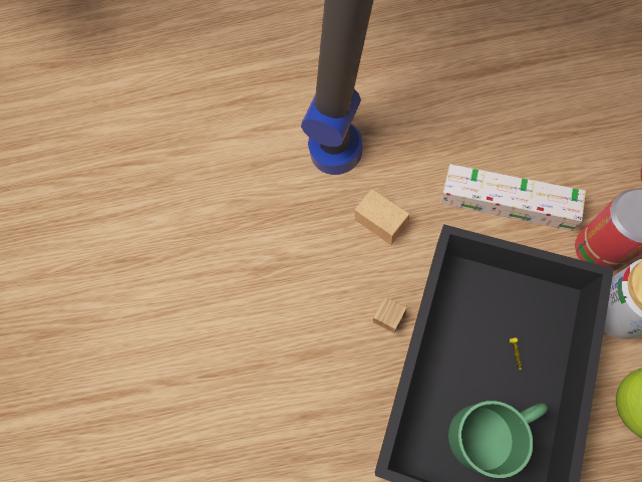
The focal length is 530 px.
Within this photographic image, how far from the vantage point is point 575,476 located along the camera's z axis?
21.66 inches

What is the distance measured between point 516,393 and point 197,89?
2.107ft

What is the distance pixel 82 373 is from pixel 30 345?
89 millimetres

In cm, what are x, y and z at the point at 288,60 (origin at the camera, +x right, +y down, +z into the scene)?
(-5.2, -28.9, 85.5)

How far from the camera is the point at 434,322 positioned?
68.8 centimetres

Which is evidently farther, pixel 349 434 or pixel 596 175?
pixel 596 175

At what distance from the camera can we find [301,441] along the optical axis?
0.66m

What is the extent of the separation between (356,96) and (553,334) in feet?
1.28

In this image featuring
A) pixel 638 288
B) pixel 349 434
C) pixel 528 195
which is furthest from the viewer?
pixel 528 195

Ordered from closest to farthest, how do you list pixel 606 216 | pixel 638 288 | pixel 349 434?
pixel 638 288 < pixel 606 216 < pixel 349 434

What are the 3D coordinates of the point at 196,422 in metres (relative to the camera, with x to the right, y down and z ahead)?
(-0.158, 0.230, 0.676)

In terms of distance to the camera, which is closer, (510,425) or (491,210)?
(510,425)

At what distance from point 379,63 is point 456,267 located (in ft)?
1.15

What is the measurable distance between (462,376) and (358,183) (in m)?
0.30

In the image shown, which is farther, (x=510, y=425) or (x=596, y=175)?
(x=596, y=175)

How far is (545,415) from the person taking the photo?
63.9 centimetres

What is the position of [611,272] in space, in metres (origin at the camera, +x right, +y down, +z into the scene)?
(0.337, 0.037, 0.618)

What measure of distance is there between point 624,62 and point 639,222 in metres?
0.34

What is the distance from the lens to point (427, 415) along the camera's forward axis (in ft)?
2.14

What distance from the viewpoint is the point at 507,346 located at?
670 mm

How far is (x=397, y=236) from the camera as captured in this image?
2.399 feet

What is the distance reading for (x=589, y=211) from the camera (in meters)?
0.72

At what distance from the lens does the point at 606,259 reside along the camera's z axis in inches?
25.60
